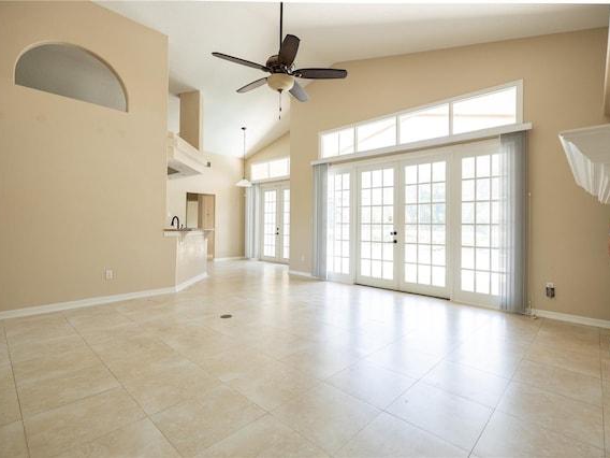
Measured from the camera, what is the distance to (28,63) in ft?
17.3

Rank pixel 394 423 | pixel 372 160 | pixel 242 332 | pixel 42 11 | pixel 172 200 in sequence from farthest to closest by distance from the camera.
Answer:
pixel 172 200 > pixel 372 160 > pixel 42 11 > pixel 242 332 > pixel 394 423

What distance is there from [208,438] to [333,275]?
4768 millimetres

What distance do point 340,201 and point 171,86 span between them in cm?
430

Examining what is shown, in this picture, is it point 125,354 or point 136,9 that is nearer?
point 125,354

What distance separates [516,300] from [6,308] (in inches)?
256

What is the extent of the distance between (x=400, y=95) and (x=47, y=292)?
6.11 metres

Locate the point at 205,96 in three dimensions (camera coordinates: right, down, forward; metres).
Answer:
(-2.22, -2.97, 6.89)

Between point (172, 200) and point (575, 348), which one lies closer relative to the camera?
point (575, 348)

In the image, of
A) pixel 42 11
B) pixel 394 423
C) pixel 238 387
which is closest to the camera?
pixel 394 423

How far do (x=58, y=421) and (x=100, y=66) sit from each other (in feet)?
18.2

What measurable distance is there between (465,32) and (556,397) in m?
4.45

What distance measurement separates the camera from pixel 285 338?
3.20m

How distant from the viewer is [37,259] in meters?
4.09

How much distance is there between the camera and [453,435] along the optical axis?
1.69m

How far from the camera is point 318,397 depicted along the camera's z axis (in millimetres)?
2096

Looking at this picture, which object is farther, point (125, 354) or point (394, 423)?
point (125, 354)

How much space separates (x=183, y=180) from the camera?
886 cm

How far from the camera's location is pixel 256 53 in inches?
228

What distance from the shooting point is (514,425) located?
178 centimetres

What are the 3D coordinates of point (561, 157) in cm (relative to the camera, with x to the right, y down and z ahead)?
(323, -90, 370)

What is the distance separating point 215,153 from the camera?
31.5 ft

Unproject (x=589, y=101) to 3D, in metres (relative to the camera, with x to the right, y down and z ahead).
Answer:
(3.41, -1.53, 3.52)
